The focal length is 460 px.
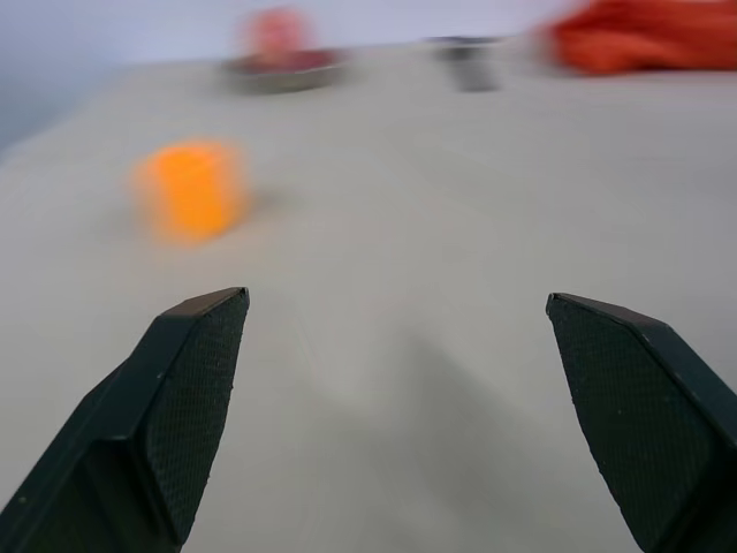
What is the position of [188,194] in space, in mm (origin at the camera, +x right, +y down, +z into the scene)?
(-92, -43, 231)

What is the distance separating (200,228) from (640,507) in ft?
0.72

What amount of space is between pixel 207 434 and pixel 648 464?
71 mm

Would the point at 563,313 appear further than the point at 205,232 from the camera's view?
No

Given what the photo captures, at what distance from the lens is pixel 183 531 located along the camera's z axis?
67 millimetres

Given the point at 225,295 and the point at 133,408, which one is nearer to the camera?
the point at 133,408

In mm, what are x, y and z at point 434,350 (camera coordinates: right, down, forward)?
(22, 25, 155)

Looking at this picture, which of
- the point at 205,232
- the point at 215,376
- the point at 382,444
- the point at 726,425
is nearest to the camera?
the point at 726,425

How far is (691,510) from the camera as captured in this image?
6.1 centimetres

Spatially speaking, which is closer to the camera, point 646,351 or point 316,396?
point 646,351

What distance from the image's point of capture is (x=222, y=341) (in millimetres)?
86

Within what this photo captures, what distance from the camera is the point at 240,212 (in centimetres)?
24.6

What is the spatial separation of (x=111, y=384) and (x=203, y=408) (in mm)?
17

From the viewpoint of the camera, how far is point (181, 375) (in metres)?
0.07

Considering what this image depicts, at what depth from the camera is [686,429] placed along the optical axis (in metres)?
0.06

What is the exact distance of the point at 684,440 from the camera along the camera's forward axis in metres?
0.06

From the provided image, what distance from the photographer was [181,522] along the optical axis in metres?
0.07

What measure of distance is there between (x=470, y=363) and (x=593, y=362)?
0.07 meters

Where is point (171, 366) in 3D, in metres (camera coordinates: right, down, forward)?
(-0.028, 0.013, 0.064)

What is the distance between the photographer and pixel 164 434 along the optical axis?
62 millimetres

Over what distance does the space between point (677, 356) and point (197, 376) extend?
2.95 inches

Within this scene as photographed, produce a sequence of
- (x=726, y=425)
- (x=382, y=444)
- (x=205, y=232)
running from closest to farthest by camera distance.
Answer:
(x=726, y=425)
(x=382, y=444)
(x=205, y=232)

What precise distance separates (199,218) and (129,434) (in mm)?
196
